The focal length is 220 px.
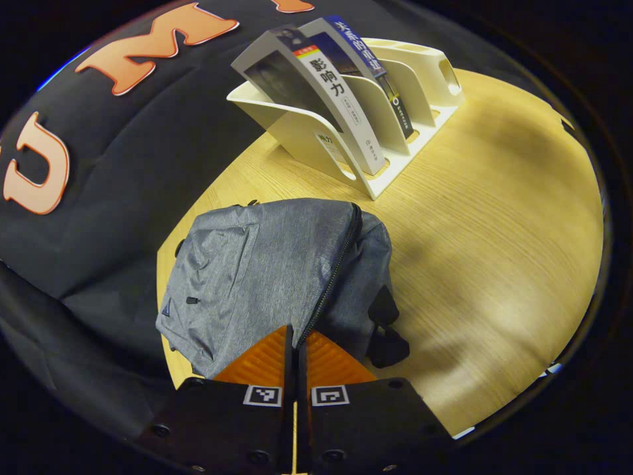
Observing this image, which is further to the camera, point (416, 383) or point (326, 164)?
point (326, 164)

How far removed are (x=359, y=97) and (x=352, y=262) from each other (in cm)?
21.7

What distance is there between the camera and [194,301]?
0.919 ft

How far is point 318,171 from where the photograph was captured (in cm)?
34.1

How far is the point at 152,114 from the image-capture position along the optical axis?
0.310 meters

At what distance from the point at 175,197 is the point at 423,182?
24.41 inches

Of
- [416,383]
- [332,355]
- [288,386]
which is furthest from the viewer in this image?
[416,383]

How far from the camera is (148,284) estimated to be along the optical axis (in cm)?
60.0

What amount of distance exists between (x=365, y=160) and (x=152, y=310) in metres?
0.918

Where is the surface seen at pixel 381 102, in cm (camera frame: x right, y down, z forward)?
(7.9, -17.0, 18.3)

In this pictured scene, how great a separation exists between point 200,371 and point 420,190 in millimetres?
381

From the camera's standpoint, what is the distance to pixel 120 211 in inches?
15.88

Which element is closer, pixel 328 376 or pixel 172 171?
pixel 328 376

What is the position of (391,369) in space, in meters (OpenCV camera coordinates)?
(0.074, 0.136, 0.151)

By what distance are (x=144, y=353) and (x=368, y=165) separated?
3.403 ft

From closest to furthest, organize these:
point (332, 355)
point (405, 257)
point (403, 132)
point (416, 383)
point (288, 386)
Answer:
point (288, 386) → point (332, 355) → point (416, 383) → point (405, 257) → point (403, 132)

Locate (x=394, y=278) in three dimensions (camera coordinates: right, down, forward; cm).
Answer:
(7.9, 4.5, 19.6)

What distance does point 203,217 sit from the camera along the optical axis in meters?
0.394

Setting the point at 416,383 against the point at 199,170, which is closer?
the point at 416,383

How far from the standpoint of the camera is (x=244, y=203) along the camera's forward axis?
414mm

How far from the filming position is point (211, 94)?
375 millimetres

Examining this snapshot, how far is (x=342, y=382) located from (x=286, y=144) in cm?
36.3

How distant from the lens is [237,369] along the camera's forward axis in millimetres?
78
